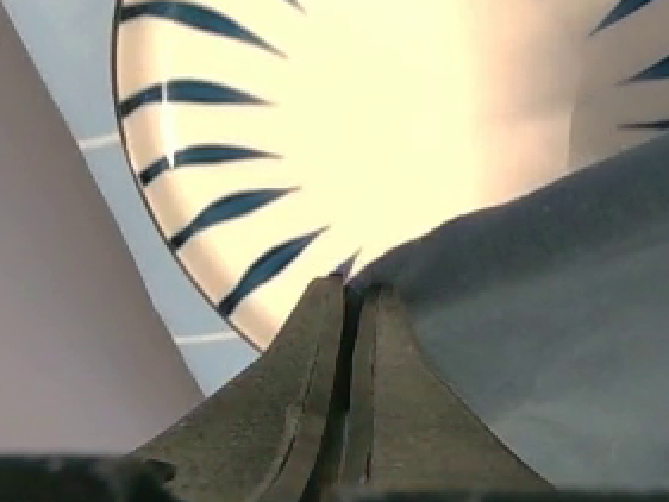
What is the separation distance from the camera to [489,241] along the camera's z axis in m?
0.162

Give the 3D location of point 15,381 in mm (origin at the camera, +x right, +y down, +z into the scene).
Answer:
(-106, 43, 322)

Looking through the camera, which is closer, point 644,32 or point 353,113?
point 644,32

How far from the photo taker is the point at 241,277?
12.42 inches

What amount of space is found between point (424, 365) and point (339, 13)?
0.544ft

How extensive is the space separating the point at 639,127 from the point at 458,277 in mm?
104

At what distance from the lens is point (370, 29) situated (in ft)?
0.829

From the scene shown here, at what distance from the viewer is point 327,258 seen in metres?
0.301

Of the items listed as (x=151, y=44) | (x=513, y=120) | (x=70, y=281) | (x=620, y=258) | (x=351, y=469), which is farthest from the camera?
(x=70, y=281)

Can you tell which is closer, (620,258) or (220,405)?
(220,405)

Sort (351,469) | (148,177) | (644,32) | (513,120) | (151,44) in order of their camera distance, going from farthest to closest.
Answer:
(148,177)
(151,44)
(513,120)
(644,32)
(351,469)

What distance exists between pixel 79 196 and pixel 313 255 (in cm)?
9.1

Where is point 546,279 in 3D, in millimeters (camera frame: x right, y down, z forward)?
(39, 5, 170)

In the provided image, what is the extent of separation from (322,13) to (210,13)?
0.114 ft

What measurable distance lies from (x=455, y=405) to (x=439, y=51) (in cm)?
16.9

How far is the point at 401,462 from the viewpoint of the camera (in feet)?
0.263

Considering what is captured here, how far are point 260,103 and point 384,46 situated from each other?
0.045 meters

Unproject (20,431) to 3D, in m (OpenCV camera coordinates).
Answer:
(-0.104, 0.060, 0.322)

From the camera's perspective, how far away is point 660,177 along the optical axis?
6.79 inches

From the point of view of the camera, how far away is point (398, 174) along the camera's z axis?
275 mm

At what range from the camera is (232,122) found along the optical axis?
28.7cm

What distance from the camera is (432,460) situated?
0.081 metres

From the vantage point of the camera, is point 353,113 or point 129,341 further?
point 129,341
